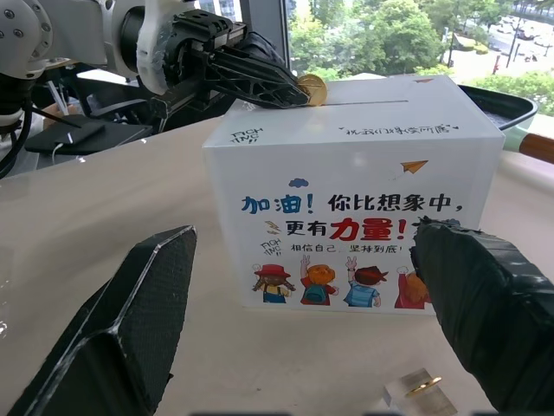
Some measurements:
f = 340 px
Query: If a camera's view just spans the white box @ (330,184), would the gold coin @ (310,82) at that same distance fit inside it too?
Result: yes
Query: If you rescaled a life-size picture of the gold coin @ (310,82) to the real size of the white box @ (330,184), would it get bigger?
Result: yes
